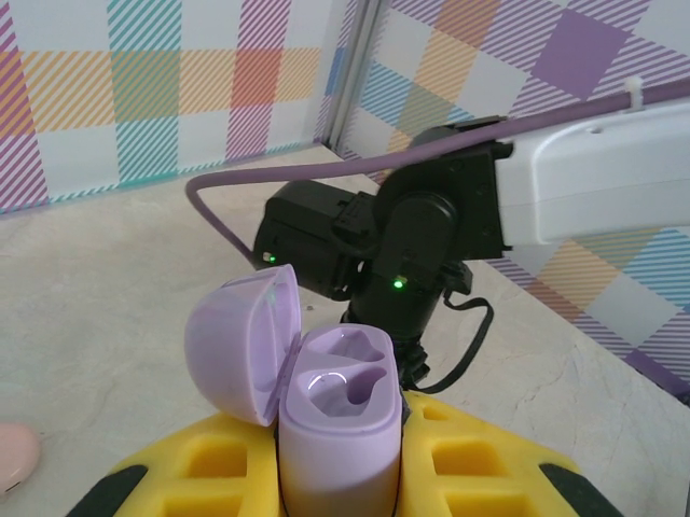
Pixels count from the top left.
Depth reading at pixel <584, 263>? [centimetres]

64.5 centimeters

In terms of distance from the camera, does pixel <229, 42> exceed pixel <32, 411>?

yes

closer one? pixel <159, 294> / pixel <403, 217>

pixel <403, 217>

Figure out whether pixel <18, 24> or pixel <261, 154> is nearer the camera.

pixel <18, 24>

Judging from the image, how far is pixel <32, 411> from pixel <261, 154>? [centimetres]

54.1 centimeters

What's the as-the-crow-flies distance from pixel <159, 294> to pixel <584, 263>? [centimetres]

60.3 centimeters

